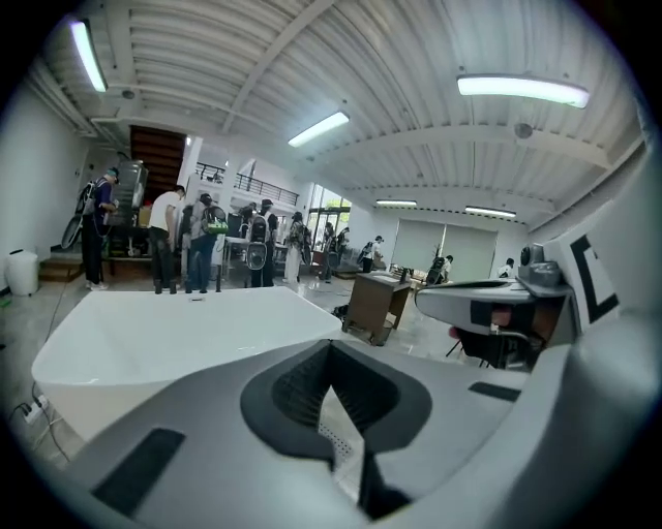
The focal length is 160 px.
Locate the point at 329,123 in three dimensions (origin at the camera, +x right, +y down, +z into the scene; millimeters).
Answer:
(-16, -1812, 1609)

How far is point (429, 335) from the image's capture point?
81.83 inches

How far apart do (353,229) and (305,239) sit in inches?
89.94

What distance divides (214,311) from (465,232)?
19.255ft

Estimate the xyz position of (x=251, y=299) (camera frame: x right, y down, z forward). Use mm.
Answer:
(-540, 239, 997)

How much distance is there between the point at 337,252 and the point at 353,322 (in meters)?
2.704

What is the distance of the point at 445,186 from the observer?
304.7 centimetres

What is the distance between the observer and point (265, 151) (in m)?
2.735

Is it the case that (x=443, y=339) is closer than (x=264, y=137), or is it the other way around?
(x=443, y=339)

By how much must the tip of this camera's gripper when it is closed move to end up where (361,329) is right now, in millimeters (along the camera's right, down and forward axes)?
(409, 826, 1905)

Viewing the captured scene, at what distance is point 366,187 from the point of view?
4.278 m

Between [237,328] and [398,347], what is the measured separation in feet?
5.799

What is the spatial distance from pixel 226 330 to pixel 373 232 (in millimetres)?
4978

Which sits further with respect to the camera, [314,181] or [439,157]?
[314,181]

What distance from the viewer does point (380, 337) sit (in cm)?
160.3

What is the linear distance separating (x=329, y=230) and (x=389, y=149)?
259.7 cm

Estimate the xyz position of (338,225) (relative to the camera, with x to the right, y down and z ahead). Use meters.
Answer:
(0.247, -1.193, 4.732)

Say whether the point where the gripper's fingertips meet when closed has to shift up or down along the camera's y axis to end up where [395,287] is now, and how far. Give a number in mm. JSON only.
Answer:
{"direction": "down", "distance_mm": 185}

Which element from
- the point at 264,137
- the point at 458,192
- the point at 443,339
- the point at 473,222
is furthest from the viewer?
the point at 473,222

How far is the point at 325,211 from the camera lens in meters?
4.675

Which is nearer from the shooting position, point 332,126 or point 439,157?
point 332,126

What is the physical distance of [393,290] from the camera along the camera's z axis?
1.503 m

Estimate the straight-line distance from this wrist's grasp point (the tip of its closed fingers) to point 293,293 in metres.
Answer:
1.217

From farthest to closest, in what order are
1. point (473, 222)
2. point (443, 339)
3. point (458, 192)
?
point (473, 222)
point (458, 192)
point (443, 339)

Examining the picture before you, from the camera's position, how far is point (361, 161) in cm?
295.8

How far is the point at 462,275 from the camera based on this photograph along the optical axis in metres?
3.983

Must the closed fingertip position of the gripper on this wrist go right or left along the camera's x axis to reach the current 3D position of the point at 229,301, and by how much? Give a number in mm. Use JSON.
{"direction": "left", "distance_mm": 655}
